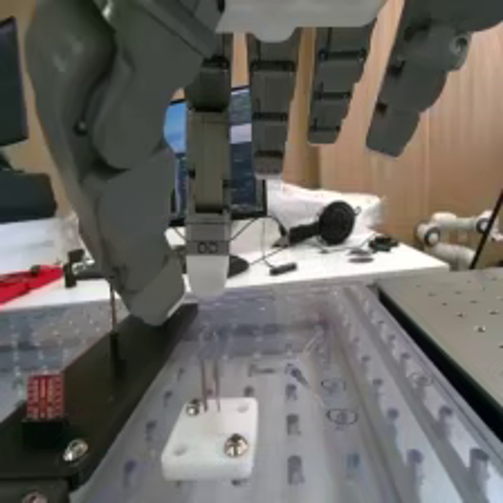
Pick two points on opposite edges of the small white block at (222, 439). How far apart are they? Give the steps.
Real size ≈ 4.1 cm
Edge pixels: (169, 439), (257, 439)
Size in the image = 257 - 169 = 88 px
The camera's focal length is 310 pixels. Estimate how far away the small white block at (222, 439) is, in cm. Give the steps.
Distance from the camera = focal length · real size / size in the image = 310 · 4.1 / 88 = 14.4 cm
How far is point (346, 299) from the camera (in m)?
0.303
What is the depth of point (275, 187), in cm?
103.1
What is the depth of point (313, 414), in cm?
15.8
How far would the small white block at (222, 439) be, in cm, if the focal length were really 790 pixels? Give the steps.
Distance from the camera = focal length · real size / size in the image = 790 · 4.1 / 88 = 36.8 cm
